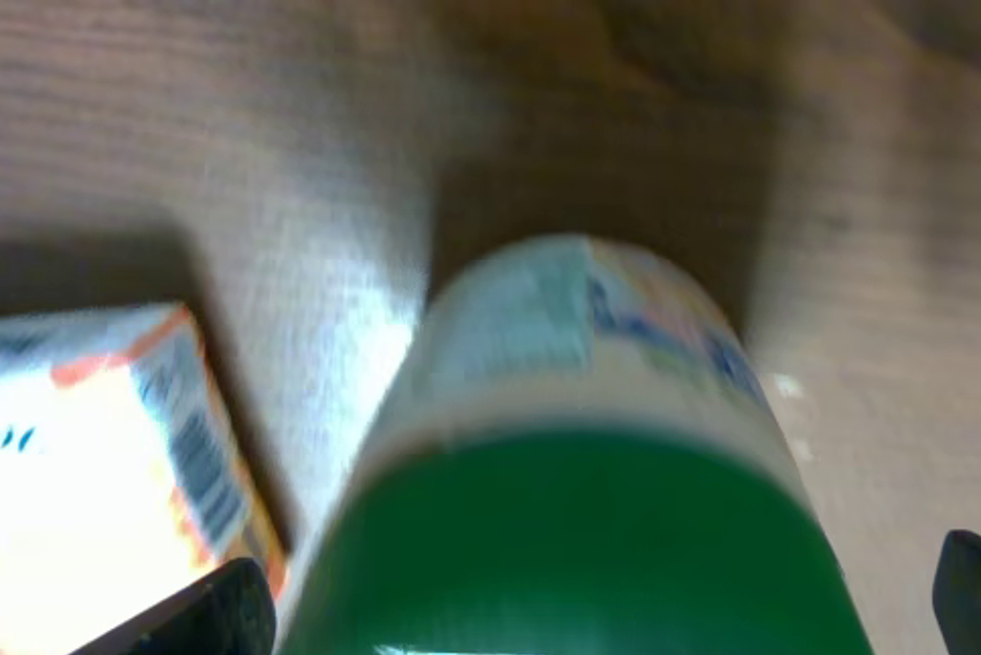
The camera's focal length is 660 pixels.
To shift a zoomed-in viewing window from the barcode over to the bottle located at column 574, row 578, would the window move left or right? Answer in JSON. Answer: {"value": "right"}
Which edge should a side-to-side scan start from, left or right, if the bottle located at column 574, row 578 is meant to come after the barcode? Answer in JSON. Answer: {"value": "left"}
To focus on the barcode instead of the bottle located at column 574, row 578, should a photographer set the lens farther or nearer? Answer in JSON. Answer: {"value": "farther"}
Which would a tape measure from the camera show a bigger reading for, the bottle located at column 574, row 578 or the barcode? Answer in JSON. Answer: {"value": "the barcode"}
